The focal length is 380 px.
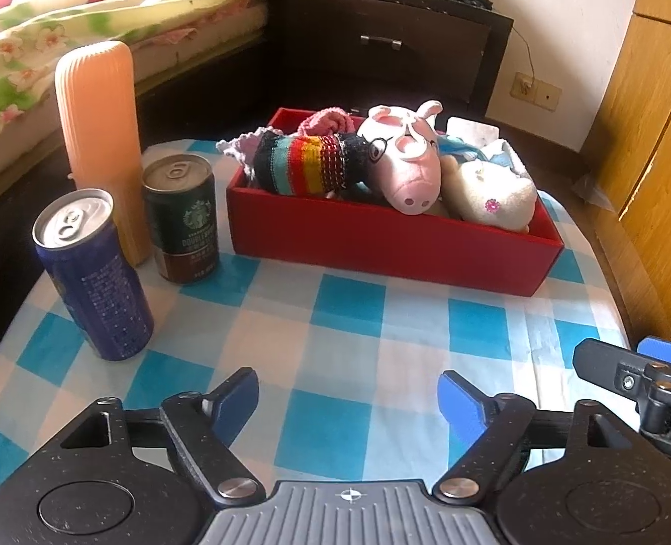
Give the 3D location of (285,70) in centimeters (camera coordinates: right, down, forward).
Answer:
(-12.5, -49.5, 82.3)

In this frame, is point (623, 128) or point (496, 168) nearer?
point (496, 168)

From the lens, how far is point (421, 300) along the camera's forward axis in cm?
31.1

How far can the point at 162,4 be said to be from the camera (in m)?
0.421

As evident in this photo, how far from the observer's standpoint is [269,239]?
309 mm

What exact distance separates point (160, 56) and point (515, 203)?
0.525m

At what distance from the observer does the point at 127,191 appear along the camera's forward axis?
248 millimetres

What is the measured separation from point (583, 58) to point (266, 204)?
3.988ft

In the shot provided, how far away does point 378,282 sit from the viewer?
1.049ft

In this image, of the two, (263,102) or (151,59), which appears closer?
(151,59)

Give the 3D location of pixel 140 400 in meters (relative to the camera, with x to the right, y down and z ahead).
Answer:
(-0.132, 0.084, 0.217)

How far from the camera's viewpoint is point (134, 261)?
11.49 inches

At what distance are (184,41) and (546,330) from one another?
25.21 inches

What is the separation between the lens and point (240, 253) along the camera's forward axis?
323mm

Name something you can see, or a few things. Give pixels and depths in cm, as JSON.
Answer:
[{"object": "pink plush pig", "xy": [404, 162], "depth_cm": 25.8}, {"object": "dark green coffee can", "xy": [181, 217], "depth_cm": 24.4}, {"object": "counter", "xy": [352, 323], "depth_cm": 28.7}, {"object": "cream plush toy", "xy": [495, 194], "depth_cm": 25.7}, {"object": "tall blue can", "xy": [93, 272], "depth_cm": 17.6}, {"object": "knitted striped sock", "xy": [301, 164], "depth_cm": 25.8}]

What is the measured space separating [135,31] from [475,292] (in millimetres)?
518

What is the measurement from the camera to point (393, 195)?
0.872 feet

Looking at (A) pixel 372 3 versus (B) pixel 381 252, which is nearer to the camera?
(B) pixel 381 252
